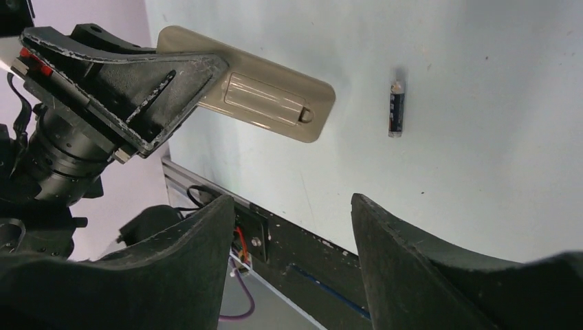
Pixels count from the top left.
the dark battery distance along gripper axis	10.6 centimetres
lateral correction for the dark battery	Right 7.9 centimetres
